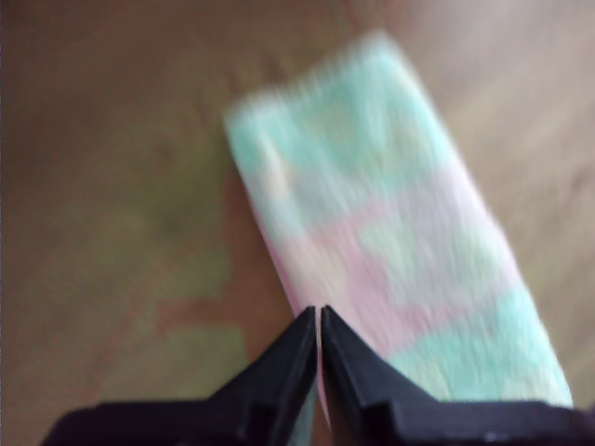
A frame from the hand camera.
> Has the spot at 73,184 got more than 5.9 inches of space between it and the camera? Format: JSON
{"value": true}
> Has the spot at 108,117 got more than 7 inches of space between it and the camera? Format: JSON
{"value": true}
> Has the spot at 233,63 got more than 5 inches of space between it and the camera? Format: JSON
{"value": true}
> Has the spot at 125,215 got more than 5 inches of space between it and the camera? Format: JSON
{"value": true}
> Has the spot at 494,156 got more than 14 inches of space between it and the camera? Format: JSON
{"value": false}
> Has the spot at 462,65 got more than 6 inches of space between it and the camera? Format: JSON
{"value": true}
